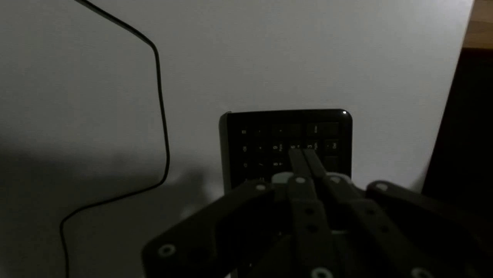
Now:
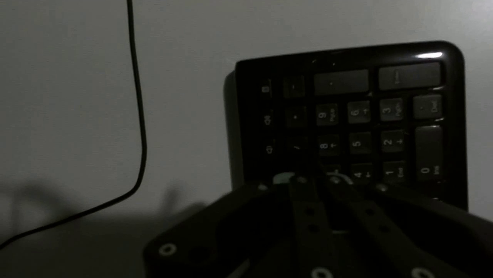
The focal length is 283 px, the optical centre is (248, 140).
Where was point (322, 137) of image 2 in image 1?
[275, 159]
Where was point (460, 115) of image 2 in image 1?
[348, 150]
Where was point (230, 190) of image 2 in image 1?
[222, 183]
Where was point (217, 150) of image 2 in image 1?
[214, 159]
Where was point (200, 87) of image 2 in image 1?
[204, 122]
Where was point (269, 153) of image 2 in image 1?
[245, 167]
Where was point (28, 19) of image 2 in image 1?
[86, 69]
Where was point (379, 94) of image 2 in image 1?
[306, 137]
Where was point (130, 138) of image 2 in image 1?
[158, 150]
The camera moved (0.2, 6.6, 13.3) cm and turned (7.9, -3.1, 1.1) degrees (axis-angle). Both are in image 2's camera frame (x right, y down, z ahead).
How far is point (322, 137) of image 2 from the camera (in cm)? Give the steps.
Same point in image 1: (275, 159)
Lens distortion: small
Corrected for the turn = (275, 159) rotated by (-7.9, 3.1, -1.1) degrees = (292, 198)
Disparity in y = 198 - 137 = 61 px
Pixels from centre = 198 - 140 = 58 px
Depth = (focal length × move down - pixels from centre × move ahead) / disparity = (283 × 6.6 - 58 × 13.3) / 61 = (1867.8 - 771.4) / 61 = 1096.4 / 61 = 18.0 cm
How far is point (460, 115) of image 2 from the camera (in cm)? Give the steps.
Same point in image 1: (348, 150)
Lens distortion: small
Corrected for the turn = (348, 150) rotated by (-7.9, 3.1, -1.1) degrees = (368, 188)
Disparity in x = 368 - 460 = -92 px
Pixels from centre = 368 - 248 = 120 px
Depth = (focal length × move right - pixels from centre × move ahead) / disparity = (283 × 0.2 - 120 × 13.3) / (-92) = (56.6 - 1596) / (-92) = -1539.4 / (-92) = 16.7 cm
